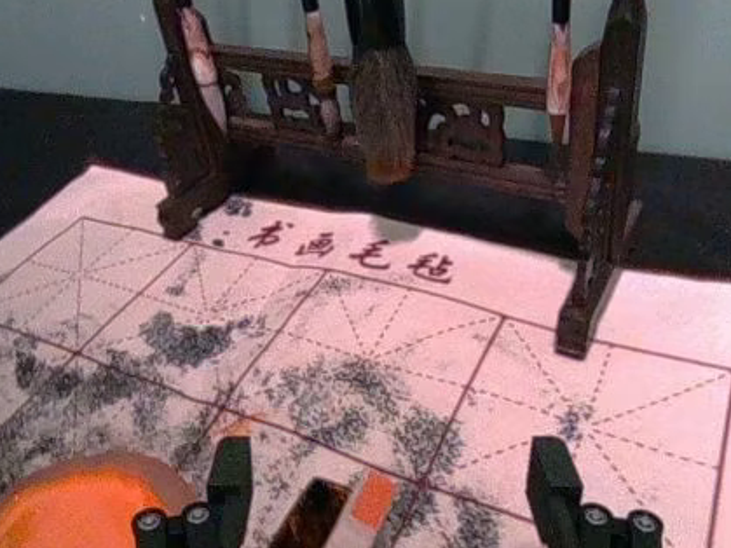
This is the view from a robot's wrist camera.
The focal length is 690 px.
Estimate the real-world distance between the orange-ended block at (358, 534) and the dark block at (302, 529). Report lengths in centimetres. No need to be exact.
It comes to 4 cm.
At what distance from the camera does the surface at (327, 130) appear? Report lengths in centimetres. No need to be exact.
Its depth is about 36 cm.
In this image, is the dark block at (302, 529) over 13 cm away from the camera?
Yep.
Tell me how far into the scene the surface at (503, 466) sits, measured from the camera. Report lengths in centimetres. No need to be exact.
Approximately 27 cm.
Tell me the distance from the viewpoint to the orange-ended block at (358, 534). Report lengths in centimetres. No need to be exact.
Looks like 19 cm.
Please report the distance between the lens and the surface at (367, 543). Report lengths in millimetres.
Estimated at 190 mm.
